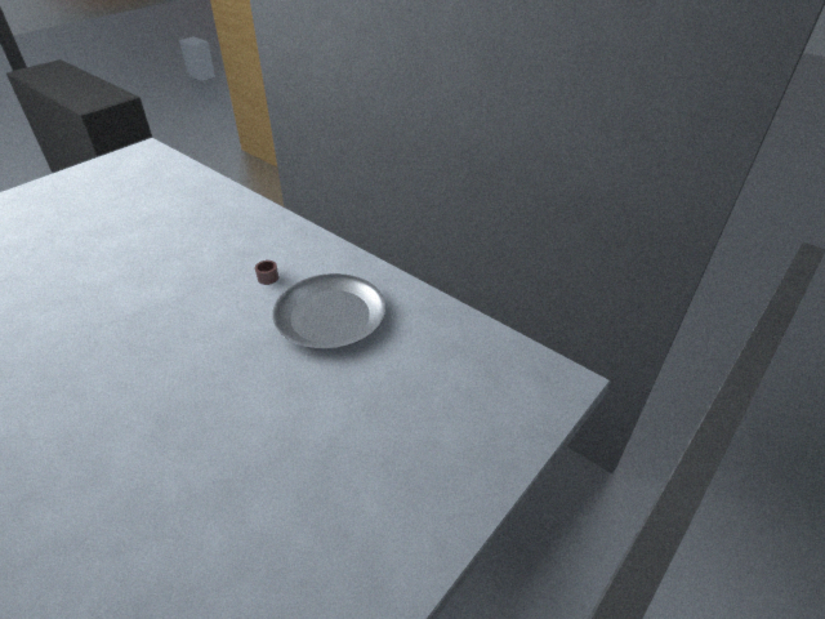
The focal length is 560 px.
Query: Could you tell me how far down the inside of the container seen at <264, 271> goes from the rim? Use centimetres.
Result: ~2 cm
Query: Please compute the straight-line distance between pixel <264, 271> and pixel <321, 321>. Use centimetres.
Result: ~16 cm
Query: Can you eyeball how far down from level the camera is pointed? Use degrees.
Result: ~42°
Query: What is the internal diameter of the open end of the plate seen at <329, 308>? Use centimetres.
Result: ~17 cm
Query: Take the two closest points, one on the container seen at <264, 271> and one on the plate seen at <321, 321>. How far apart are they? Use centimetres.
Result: ~4 cm
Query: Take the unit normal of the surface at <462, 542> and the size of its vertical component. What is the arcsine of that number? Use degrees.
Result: ~90°
